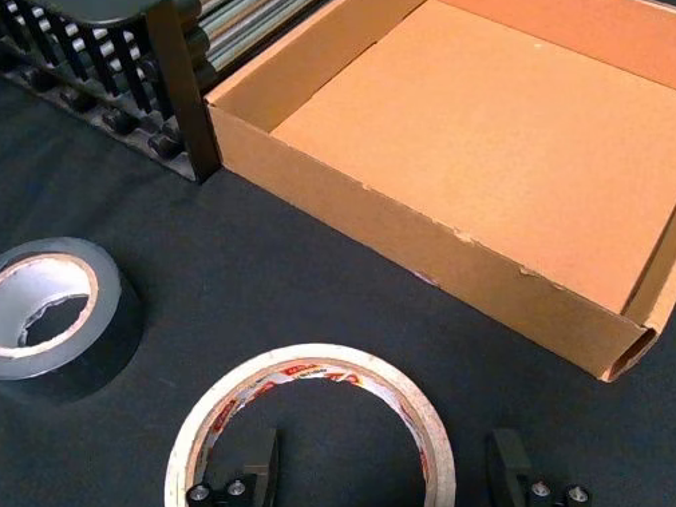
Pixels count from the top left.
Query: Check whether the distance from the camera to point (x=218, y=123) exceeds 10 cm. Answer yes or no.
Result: yes
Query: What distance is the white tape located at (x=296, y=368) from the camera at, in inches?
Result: 7.7 in
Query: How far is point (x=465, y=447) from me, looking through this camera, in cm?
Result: 17.7 cm
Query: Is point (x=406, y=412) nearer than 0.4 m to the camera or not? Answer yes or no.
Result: yes
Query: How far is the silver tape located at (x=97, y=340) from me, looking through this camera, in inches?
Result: 7.2 in
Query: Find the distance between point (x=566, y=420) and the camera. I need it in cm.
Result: 18.1 cm
